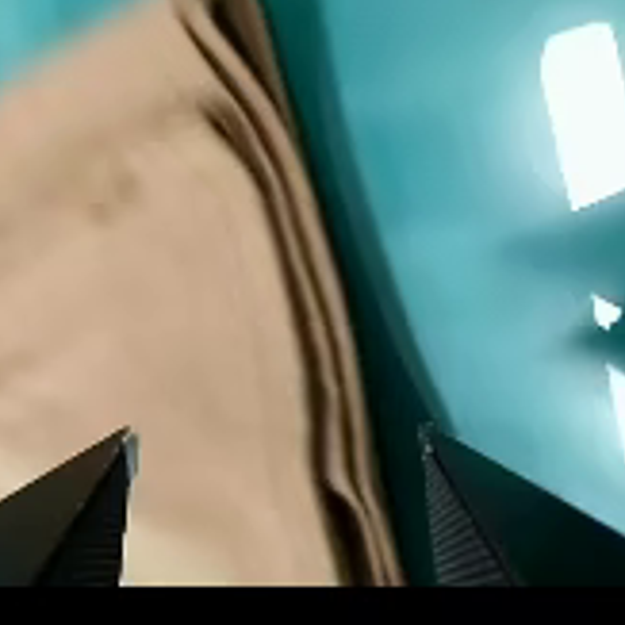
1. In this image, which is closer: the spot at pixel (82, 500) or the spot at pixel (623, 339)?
spot at pixel (82, 500)
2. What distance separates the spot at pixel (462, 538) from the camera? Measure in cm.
17
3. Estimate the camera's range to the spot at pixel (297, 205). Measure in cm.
23
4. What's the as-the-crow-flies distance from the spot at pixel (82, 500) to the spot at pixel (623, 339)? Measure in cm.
12
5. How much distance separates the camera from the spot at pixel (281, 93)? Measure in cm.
23
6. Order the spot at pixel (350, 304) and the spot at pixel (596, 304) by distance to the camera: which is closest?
spot at pixel (596, 304)
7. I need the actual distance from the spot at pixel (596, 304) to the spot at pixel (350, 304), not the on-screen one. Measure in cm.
7
